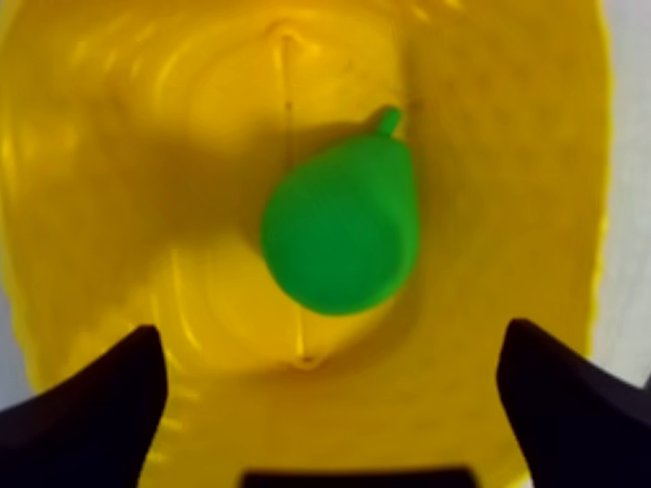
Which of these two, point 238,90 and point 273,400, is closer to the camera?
point 238,90

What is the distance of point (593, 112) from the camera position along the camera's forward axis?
0.447 feet

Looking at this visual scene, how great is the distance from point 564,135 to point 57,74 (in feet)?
0.556

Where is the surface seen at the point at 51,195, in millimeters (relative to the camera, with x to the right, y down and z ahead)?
(-92, -17, 151)

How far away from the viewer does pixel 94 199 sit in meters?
0.180

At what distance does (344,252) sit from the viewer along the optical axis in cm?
19.1

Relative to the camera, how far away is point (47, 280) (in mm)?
148

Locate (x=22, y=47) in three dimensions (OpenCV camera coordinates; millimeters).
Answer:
(-91, -59, 122)

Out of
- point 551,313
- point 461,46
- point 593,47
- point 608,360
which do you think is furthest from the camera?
point 608,360

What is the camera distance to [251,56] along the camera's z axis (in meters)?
0.217

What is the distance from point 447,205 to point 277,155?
0.272 ft

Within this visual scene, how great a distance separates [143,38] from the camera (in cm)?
18.4

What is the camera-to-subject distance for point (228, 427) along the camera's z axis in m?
0.229

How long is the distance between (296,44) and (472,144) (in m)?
0.091

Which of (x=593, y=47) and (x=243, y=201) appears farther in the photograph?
(x=243, y=201)

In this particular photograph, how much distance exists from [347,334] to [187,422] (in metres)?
0.094

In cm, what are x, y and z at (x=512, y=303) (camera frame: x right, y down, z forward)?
(7.4, 2.3, 19.0)

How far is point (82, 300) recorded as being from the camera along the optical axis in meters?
0.172

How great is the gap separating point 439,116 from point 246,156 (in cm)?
9.2

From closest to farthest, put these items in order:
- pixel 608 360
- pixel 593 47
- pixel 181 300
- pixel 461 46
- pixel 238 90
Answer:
pixel 593 47 → pixel 461 46 → pixel 238 90 → pixel 181 300 → pixel 608 360

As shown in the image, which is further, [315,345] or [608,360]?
[608,360]

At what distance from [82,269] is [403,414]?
158 mm

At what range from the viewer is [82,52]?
0.498 feet
